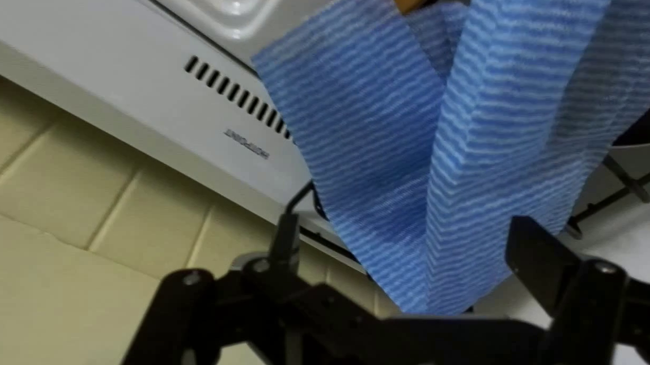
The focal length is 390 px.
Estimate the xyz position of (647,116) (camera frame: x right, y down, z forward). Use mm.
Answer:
(254, -52, 305)

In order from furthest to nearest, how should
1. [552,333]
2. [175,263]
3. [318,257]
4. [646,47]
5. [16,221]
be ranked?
1. [318,257]
2. [175,263]
3. [16,221]
4. [646,47]
5. [552,333]

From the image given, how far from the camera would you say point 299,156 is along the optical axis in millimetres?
385

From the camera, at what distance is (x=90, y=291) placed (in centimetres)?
29.6

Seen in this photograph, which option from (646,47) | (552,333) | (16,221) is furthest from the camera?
(16,221)

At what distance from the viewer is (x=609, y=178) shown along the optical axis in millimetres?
330

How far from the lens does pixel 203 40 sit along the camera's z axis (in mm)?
368

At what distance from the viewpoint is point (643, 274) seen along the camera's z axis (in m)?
0.40

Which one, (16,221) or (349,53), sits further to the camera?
(16,221)

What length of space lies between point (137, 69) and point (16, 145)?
0.384 ft

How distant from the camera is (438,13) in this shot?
239 millimetres

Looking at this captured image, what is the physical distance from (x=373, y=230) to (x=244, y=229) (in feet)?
0.56

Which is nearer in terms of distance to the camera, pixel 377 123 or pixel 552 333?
pixel 552 333

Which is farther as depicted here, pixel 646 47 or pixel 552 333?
pixel 646 47

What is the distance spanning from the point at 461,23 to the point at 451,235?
13.1 centimetres

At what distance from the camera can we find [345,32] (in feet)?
0.79

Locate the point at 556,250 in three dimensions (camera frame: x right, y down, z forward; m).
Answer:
(0.076, 0.022, 0.127)

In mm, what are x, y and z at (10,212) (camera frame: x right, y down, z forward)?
(-234, 23, 291)

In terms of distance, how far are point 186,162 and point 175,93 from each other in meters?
0.06

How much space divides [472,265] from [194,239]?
25.5 cm

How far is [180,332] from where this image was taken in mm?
87

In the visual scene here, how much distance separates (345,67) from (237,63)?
0.575 ft

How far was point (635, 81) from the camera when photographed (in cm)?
23.9
